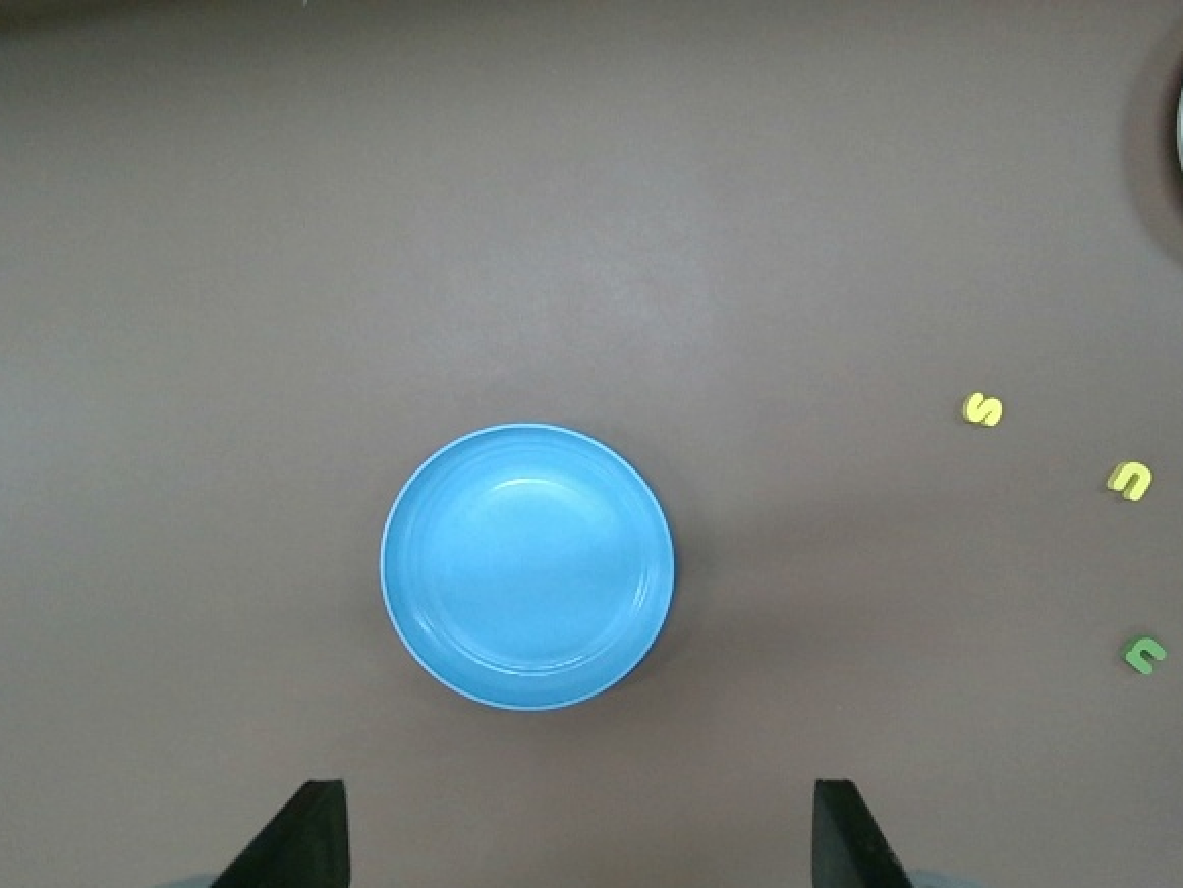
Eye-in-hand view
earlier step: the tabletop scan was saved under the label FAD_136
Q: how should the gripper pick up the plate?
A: pinch it gently by the rim
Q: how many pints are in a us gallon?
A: there are 8 pints in a us gallon.
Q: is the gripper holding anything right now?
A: no, the jaws are open and empty.
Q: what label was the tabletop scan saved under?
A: FAD_136
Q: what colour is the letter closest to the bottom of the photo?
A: green
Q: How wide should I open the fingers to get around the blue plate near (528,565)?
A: 7.8 in wide.
